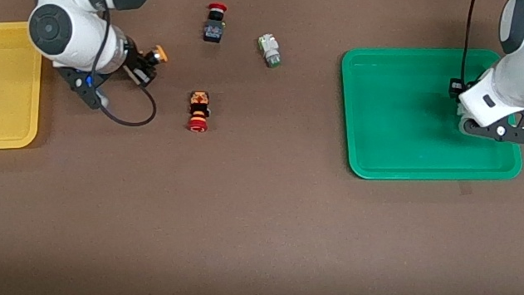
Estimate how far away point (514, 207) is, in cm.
102.6
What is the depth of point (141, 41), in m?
1.137
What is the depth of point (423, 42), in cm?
113.3
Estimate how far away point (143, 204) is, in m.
1.028
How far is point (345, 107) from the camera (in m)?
1.067
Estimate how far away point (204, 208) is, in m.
1.029
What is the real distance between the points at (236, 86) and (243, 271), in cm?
35.5
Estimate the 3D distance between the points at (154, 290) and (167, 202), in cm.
15.8
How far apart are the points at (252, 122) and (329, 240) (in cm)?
26.4
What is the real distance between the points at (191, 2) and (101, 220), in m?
0.484
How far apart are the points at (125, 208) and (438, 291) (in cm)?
59.0
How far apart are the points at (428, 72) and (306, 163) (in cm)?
32.1
